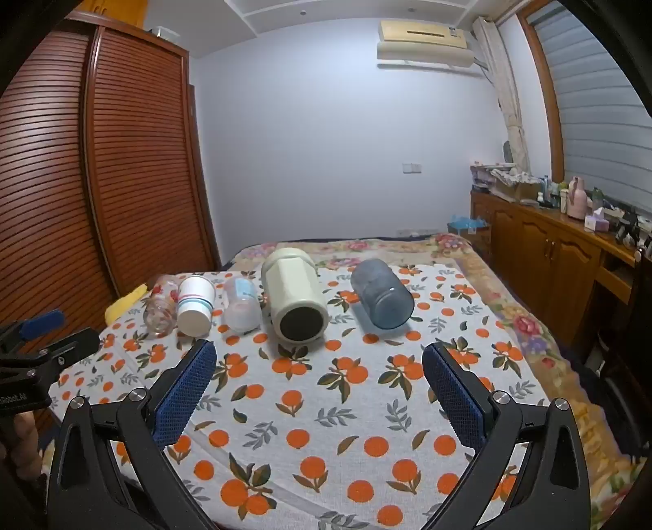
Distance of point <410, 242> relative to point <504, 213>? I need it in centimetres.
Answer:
85.1 cm
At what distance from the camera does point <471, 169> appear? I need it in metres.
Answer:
1.893 m
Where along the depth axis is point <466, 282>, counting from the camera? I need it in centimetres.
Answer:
40.6 cm
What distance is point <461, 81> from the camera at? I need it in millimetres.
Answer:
1558 mm
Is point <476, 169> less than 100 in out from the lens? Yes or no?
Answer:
yes
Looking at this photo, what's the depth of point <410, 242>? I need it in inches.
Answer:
55.9 in
